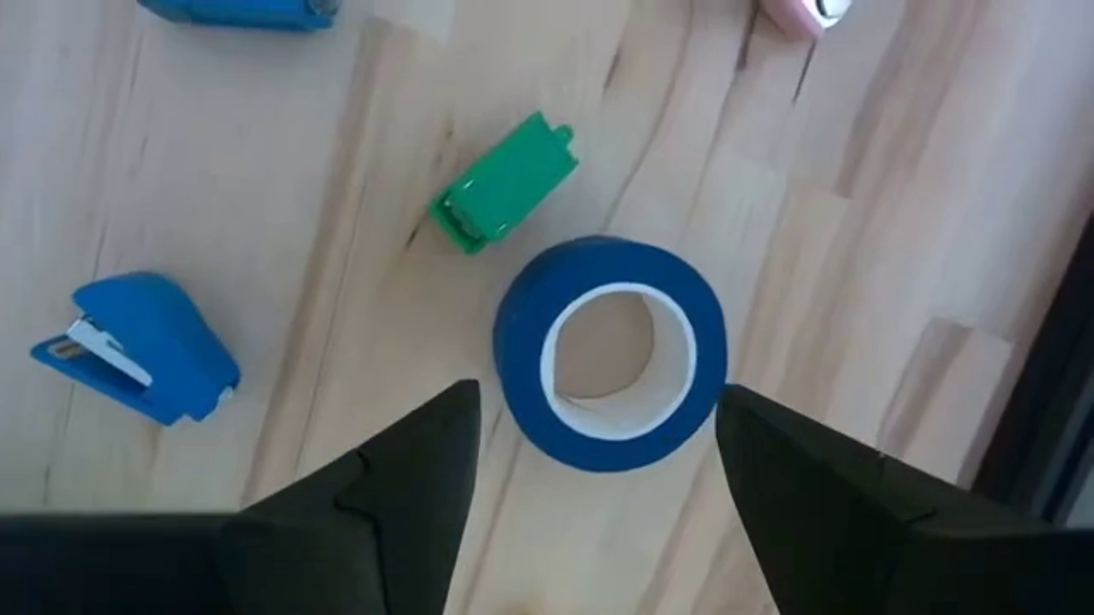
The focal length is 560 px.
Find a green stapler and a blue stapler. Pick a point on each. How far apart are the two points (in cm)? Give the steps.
Green stapler: at (503, 180), depth ~ 12.9 cm
Blue stapler: at (135, 351), depth ~ 12.5 cm
Offset across the image ~ 9.2 cm
Depth offset = 12.9 - 12.5 = 0.4 cm
Distance = sqrt(offset across the image**2 + depth offset**2) = sqrt(9.2**2 + 0.4**2) = 9.2 cm
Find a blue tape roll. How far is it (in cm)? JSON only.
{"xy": [609, 351], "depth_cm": 16.4}
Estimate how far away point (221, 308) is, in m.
0.140
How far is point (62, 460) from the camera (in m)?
0.139
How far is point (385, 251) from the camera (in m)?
0.146
